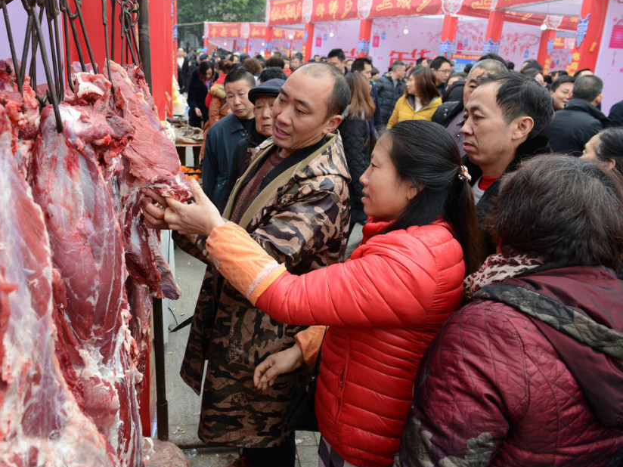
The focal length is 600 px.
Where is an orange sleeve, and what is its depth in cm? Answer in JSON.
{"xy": [243, 261], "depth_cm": 133.8}
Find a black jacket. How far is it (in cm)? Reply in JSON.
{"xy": [494, 187], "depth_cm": 176.7}
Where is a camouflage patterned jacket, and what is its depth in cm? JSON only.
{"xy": [245, 328], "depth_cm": 169.1}
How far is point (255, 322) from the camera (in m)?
1.68
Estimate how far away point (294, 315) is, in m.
1.32
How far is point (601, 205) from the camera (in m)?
1.19
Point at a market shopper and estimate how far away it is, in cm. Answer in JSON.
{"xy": [503, 132], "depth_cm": 179.3}
